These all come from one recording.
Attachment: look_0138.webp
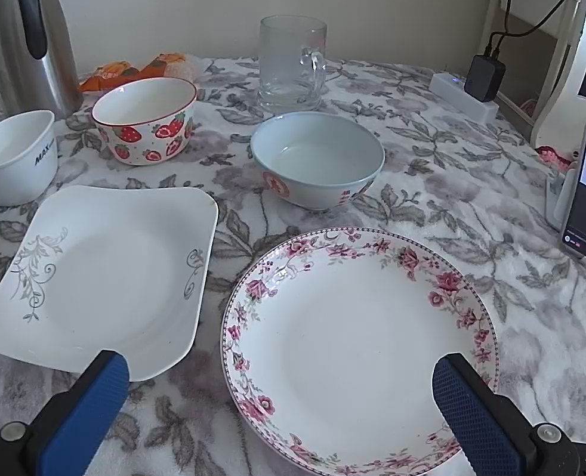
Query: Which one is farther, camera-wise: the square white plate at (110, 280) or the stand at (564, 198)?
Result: The stand.
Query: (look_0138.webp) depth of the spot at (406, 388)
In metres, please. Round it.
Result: 0.22 m.
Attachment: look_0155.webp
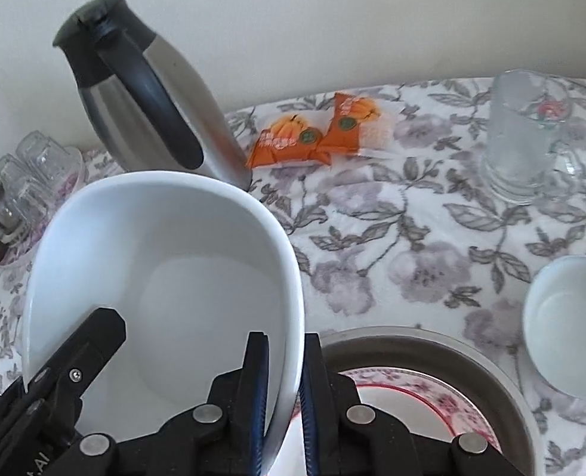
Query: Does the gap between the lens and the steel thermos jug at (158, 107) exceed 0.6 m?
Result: No.
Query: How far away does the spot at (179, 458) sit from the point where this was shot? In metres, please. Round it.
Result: 0.06 m.
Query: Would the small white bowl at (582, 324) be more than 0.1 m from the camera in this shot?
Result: Yes.
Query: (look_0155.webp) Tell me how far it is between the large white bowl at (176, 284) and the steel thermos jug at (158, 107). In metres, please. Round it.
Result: 0.16 m.
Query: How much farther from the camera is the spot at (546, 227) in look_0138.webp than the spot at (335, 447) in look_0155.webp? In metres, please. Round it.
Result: 0.27 m.
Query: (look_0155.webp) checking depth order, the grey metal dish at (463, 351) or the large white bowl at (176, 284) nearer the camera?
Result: The large white bowl.
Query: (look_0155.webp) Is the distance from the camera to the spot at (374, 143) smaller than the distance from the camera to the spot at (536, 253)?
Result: No.
